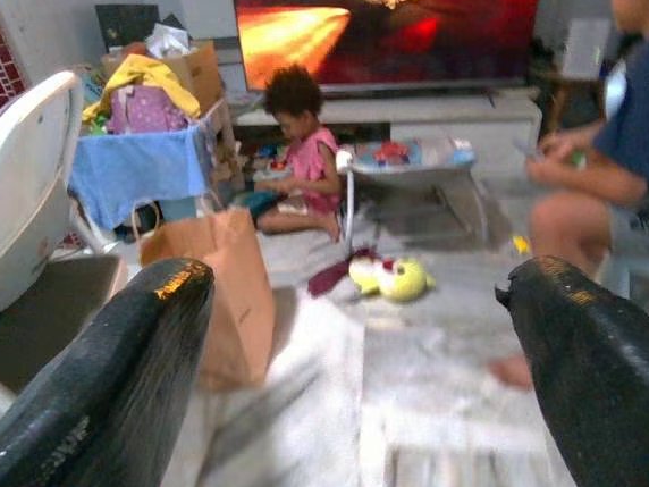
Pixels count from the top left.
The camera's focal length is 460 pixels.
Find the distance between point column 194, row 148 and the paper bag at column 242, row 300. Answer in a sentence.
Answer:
The distance of point column 194, row 148 from the paper bag at column 242, row 300 is about 639 mm.
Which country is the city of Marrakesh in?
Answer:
Marrakesh is in Morocco.
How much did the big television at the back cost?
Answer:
Can't tell from the photo.
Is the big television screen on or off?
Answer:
It's on.
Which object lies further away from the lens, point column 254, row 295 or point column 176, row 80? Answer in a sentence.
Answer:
Depth comparison of point column 254, row 295 and point column 176, row 80: the farther is point column 176, row 80.
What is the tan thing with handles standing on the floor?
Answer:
A paper bag.
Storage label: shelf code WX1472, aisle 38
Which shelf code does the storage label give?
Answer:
WX1472
